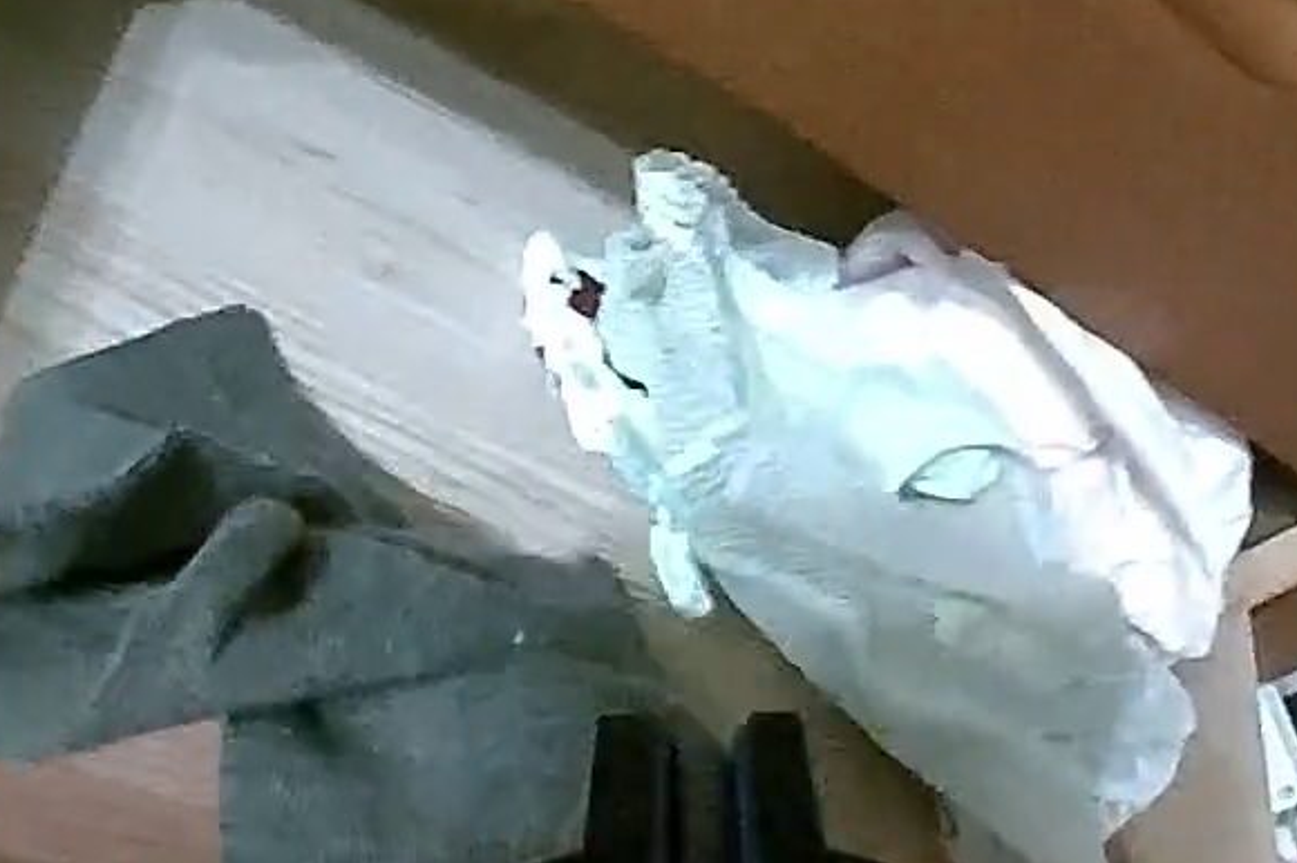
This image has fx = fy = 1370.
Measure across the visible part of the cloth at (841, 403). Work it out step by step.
True size ≈ 16.9 cm
Edge pixels: (635, 194), (1181, 748)
Size in pixels = √((1181 - 635)² + (748 - 194)²) = 778 px
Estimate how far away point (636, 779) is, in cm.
11.1
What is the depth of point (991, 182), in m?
0.24
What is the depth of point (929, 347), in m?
0.27
